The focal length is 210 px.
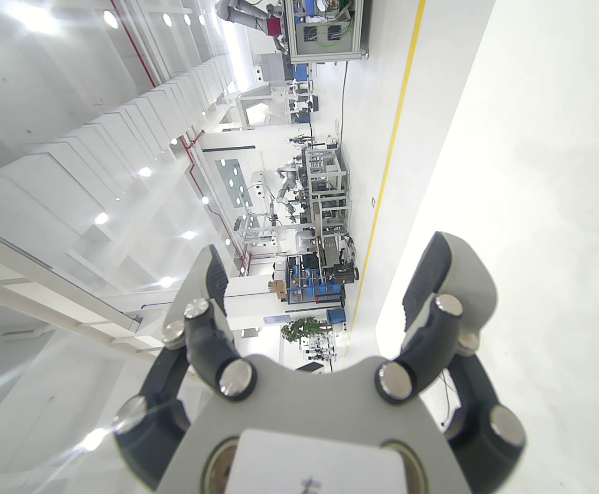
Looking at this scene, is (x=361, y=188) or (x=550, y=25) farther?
(x=361, y=188)

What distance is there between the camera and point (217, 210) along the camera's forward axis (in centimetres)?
589.1

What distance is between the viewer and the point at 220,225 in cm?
614.0

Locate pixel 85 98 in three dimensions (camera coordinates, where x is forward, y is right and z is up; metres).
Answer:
(2.702, -3.014, 1.725)

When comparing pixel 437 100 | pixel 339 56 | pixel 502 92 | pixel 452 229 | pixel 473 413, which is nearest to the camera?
pixel 473 413

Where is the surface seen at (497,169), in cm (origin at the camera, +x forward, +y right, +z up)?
(25.0, 21.5, 7.4)

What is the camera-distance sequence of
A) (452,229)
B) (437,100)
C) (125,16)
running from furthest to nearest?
1. (125,16)
2. (437,100)
3. (452,229)

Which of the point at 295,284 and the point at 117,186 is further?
the point at 295,284

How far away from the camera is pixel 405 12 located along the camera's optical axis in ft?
5.678

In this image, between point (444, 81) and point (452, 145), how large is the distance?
57.97 inches

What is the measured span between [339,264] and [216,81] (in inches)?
187.54

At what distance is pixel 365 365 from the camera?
0.060 meters

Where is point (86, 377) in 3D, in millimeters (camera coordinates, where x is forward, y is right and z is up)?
(3512, -3908, -2478)

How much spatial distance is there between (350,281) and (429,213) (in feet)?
13.127

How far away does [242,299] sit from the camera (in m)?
5.859

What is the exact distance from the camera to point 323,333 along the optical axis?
5.837 m

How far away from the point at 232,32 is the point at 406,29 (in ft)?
15.725

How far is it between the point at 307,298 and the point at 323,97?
5096 millimetres

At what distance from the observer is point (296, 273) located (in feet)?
18.449

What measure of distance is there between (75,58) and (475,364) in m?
4.495

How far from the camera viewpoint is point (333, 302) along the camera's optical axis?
5.664m

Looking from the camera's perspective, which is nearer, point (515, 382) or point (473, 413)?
point (473, 413)

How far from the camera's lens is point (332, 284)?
17.194ft
